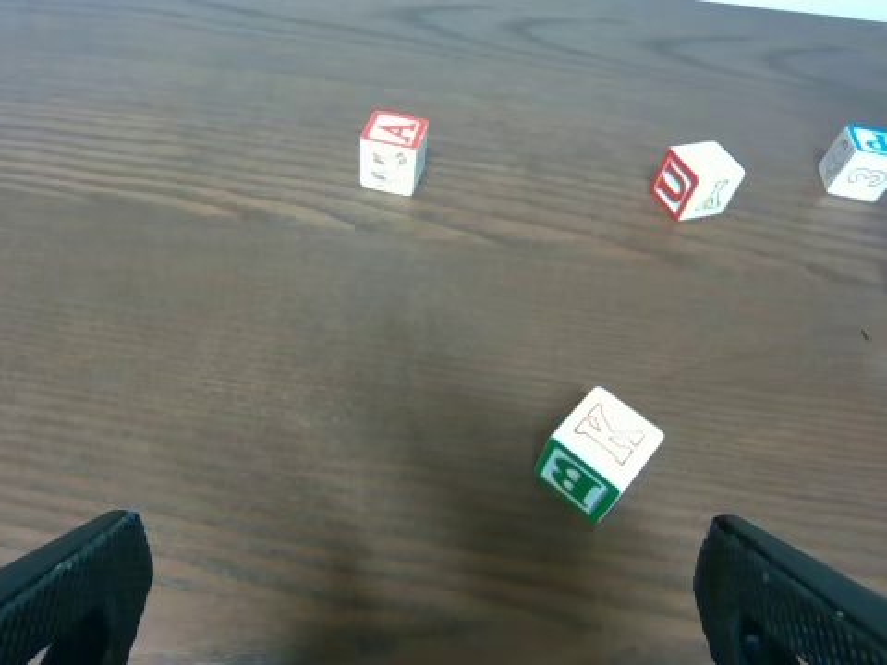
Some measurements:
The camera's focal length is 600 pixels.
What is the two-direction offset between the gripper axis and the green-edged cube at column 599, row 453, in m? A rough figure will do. It's 0.06 m to the right and 0.05 m down.
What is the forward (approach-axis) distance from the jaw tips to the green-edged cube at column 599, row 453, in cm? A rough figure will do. 9 cm along the approach axis.
